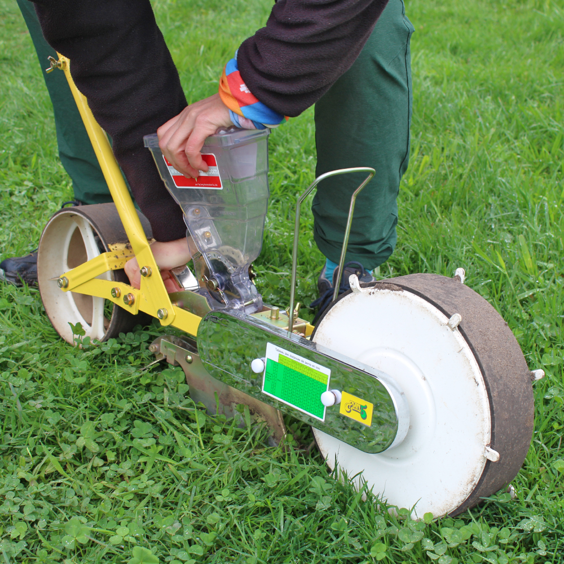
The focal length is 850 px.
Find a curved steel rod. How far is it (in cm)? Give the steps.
Pixel: (346, 230)
Edges: (287, 327), (349, 168)
Span in the image = √((349 − 287)² + (327 − 168)²) = 171 px
True span ≈ 23.0 cm
Distance from the camera = focal length × true span / span in the image = 850 × 23.0 / 171 = 114.3 cm
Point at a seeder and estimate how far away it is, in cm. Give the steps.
Pixel: (332, 375)
Edges: (61, 209), (525, 453)
Span in the image = √((525 − 61)² + (453 − 209)²) = 524 px
True span ≈ 74.1 cm
Distance from the camera = focal length × true span / span in the image = 850 × 74.1 / 524 = 120.2 cm
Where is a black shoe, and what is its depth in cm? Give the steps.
Pixel: (342, 287)
Edges: (309, 307), (362, 265)
Span in the image = √((362 − 309)² + (307 − 265)²) = 68 px
True span ≈ 12.0 cm
Distance from the camera = focal length × true span / span in the image = 850 × 12.0 / 68 = 150.0 cm
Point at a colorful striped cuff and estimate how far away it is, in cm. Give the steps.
Pixel: (245, 99)
Edges: (221, 74), (271, 127)
Span in the image = √((271 − 221)² + (127 − 74)²) = 73 px
True span ≈ 9.5 cm
Distance from the camera = focal length × true span / span in the image = 850 × 9.5 / 73 = 110.6 cm
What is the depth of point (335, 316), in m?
1.229
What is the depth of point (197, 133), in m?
1.163
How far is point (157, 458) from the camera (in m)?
1.307
